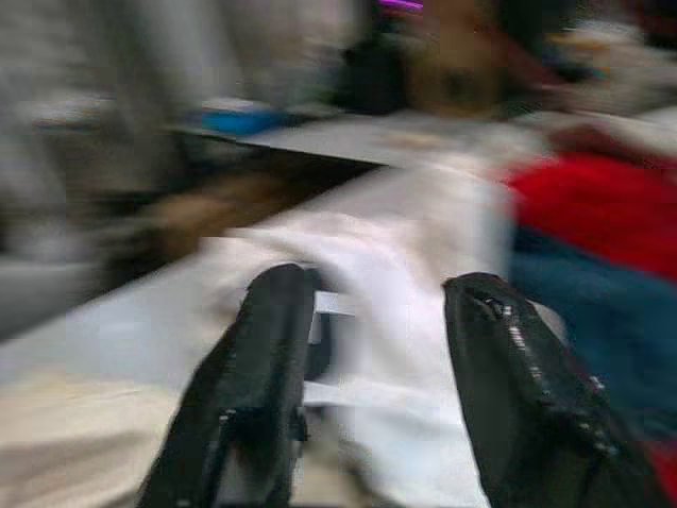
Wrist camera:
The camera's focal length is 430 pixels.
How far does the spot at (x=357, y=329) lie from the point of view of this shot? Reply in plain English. The spot at (x=357, y=329) has a depth from the camera of 27.5 cm.
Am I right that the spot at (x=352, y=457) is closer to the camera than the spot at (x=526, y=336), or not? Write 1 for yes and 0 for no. 0
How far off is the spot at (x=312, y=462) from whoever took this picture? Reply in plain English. Measured from the camera, the spot at (x=312, y=462) is 25.0 cm away.
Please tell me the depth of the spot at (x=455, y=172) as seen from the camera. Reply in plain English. The estimated depth of the spot at (x=455, y=172) from the camera is 38.4 cm.
